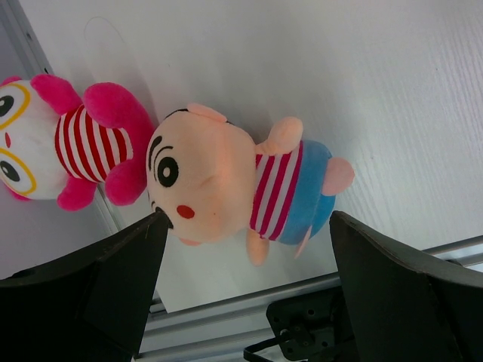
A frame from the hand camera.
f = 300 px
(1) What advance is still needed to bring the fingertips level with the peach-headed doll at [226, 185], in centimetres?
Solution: 5.6 cm in the pointing direction.
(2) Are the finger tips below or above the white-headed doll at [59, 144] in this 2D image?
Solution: In the 2D image, the finger tips are below the white-headed doll at [59, 144].
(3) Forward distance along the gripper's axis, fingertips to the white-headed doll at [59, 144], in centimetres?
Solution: Still 12.1 cm.
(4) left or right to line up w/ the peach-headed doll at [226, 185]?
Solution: Left!
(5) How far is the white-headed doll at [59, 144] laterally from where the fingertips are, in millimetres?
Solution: Roughly 177 mm to the left for the white-headed doll at [59, 144].
